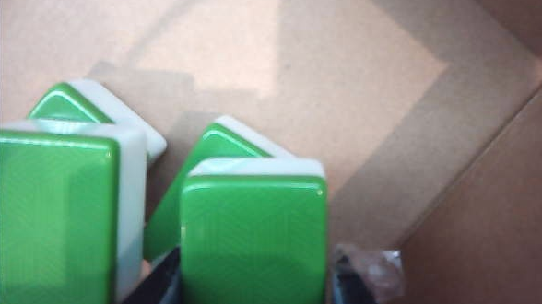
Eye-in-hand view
**Question:** Gripper vs the green-topped mahjong tile @ column 255, row 236 in the camera picture: move up or move down to point straight at it?
**Answer:** up

